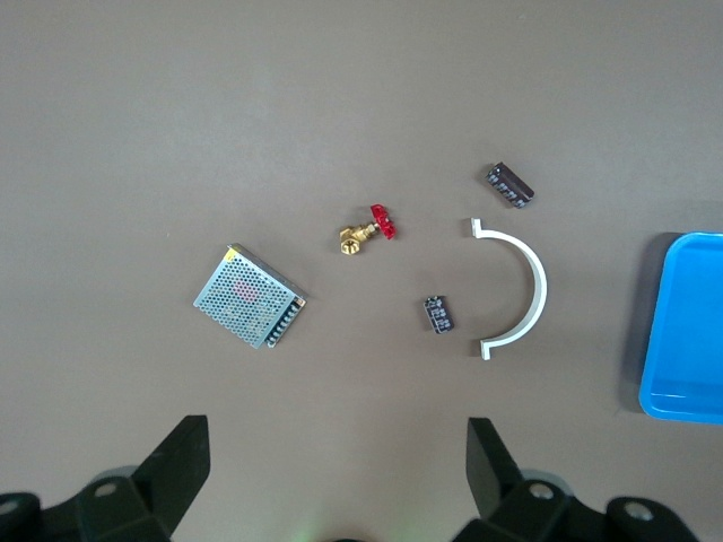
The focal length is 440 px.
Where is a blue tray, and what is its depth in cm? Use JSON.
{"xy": [681, 388], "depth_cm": 63.0}
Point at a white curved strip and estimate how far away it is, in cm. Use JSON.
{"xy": [533, 313], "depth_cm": 60.4}
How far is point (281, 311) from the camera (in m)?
0.607
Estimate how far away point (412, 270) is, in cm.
62.1
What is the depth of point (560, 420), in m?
0.650
